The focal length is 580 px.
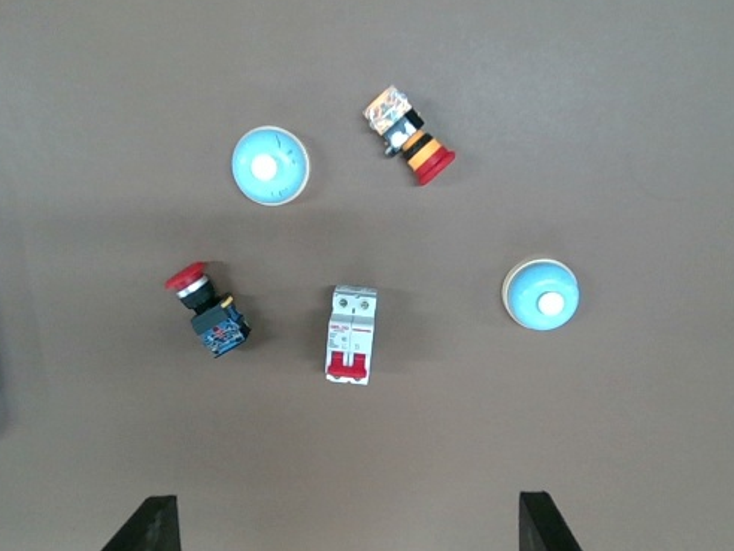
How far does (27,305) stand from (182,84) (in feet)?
0.798

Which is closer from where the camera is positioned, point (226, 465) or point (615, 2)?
point (615, 2)

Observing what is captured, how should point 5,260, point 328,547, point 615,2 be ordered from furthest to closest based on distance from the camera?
point 328,547, point 5,260, point 615,2

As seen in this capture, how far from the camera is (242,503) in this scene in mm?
561

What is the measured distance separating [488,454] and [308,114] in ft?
1.146

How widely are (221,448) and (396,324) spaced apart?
0.678 feet

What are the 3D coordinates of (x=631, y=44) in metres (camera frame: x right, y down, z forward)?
(0.212, -0.185, 0.458)

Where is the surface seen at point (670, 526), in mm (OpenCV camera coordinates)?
(300, 248, 549)

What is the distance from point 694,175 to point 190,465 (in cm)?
52.5

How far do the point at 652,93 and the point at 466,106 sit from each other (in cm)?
15.2

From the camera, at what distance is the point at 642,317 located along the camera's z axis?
19.90 inches

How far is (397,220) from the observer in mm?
496

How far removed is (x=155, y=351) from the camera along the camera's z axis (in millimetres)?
529

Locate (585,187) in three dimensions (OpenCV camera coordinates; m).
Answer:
(0.185, -0.074, 0.484)

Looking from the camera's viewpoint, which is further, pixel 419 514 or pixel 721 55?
pixel 419 514

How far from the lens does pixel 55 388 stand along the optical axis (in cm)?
54.1

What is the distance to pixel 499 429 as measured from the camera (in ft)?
1.752

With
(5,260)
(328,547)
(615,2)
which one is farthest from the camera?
(328,547)

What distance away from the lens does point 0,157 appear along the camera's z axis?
49.6 cm

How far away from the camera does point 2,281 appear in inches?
20.47

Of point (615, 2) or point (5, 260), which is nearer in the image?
point (615, 2)

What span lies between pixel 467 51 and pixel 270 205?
0.204 meters

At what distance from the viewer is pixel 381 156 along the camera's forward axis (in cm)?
48.5
